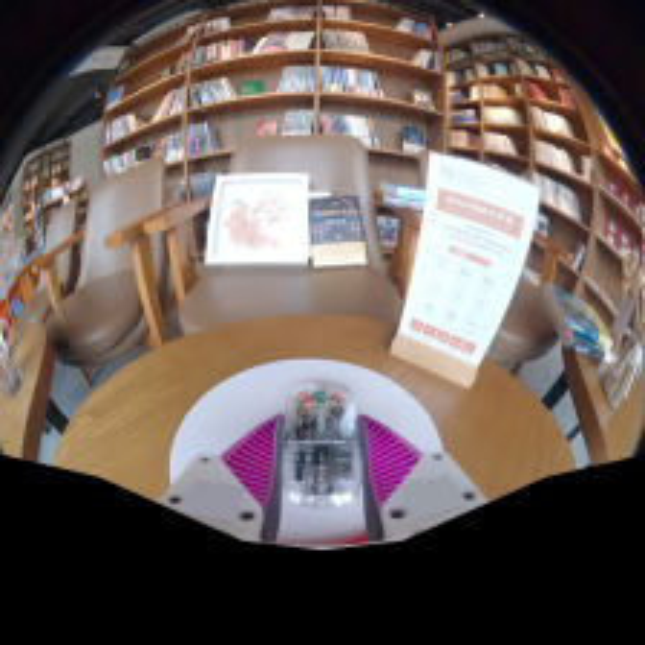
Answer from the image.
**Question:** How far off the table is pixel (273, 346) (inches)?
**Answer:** 0.0

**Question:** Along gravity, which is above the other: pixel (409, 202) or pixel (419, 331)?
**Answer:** pixel (409, 202)

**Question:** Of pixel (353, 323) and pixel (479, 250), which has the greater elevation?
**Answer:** pixel (479, 250)

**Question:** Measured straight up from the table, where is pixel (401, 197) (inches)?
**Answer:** 5.1

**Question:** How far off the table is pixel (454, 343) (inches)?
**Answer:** 1.4

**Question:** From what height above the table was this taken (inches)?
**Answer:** 7.9

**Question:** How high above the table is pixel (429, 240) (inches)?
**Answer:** 5.3

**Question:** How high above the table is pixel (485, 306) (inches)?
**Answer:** 3.6

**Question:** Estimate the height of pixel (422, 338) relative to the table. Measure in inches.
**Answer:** 1.0

